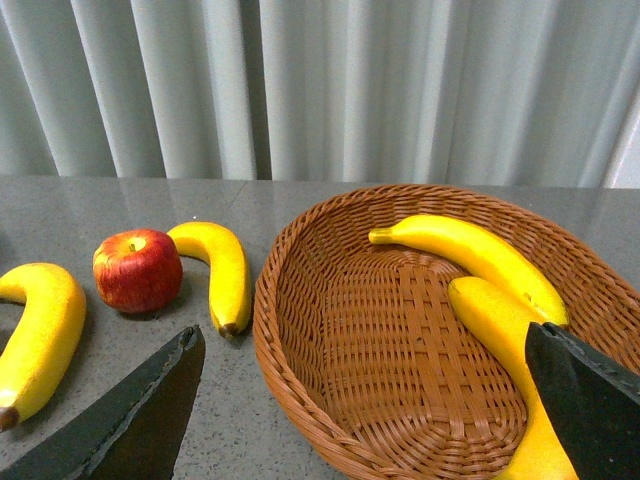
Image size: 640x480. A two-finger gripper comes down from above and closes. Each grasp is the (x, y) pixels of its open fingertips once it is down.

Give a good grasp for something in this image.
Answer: [[84, 288], [191, 260]]

